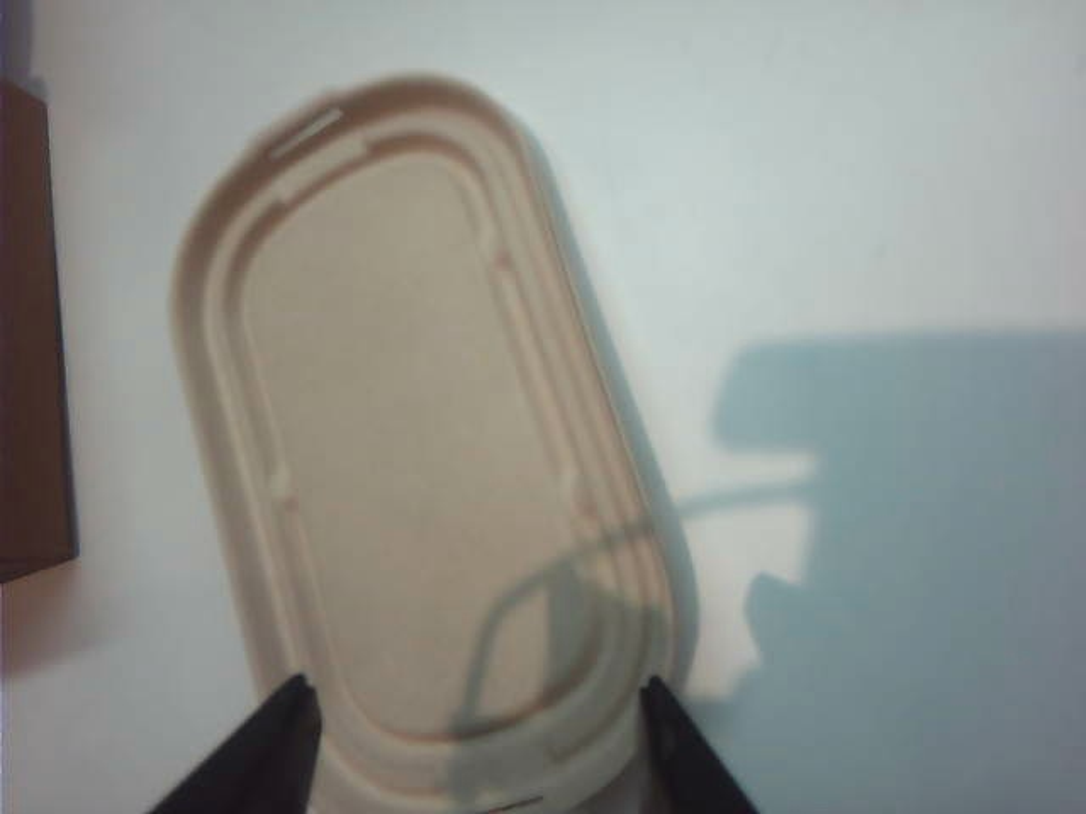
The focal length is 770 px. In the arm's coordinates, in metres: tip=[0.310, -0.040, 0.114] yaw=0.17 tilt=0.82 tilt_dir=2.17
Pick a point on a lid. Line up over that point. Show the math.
Lid: pixel (425, 424)
Going straight down, the gripper lands at: (666, 640)
Gap right in the picture ≈ -0.069 m
Gap up in the picture ≈ 0.050 m
Picture right, in the arm's axes = (cos(yaw), sin(yaw)) = (cos(0.17), sin(0.17)) = (0.986, 0.169)
Picture up, in the arm's axes = (-sin(yaw), cos(yaw)) = (-0.169, 0.986)
Move = gap right × picture right + gap up × picture up = -0.069 × (0.986, 0.169) + 0.050 × (-0.169, 0.986) = (-0.076, 0.038) m
Target = tip + move = (0.310, -0.040) + (-0.076, 0.038) = (0.234, -0.002) m
Distance to move = √((-0.076)² + 0.038²) = 0.085 m
Lined up to begin with (within 0.02 m)? 0.085 ≥ 0.02, so no
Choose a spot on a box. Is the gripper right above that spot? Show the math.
Box: pixel (26, 340)
Going straight down, the gripper lands at: (666, 640)
Gap right in the picture ≈ -0.228 m
Gap up in the picture ≈ 0.087 m
Picture right, in the arm's axes = (cos(yaw), sin(yaw)) = (cos(0.17), sin(0.17)) = (0.986, 0.169)
Picture up, in the arm's axes = (-sin(yaw), cos(yaw)) = (-0.169, 0.986)
Move = gap right × picture right + gap up × picture up = -0.228 × (0.986, 0.169) + 0.087 × (-0.169, 0.986) = (-0.240, 0.047) m
Target = tip + move = (0.310, -0.040) + (-0.240, 0.047) = (0.070, 0.007) m
Distance to move = √((-0.240)² + 0.047²) = 0.245 m
Lined up (within 0.02 m)? 0.245 ≥ 0.02, so no
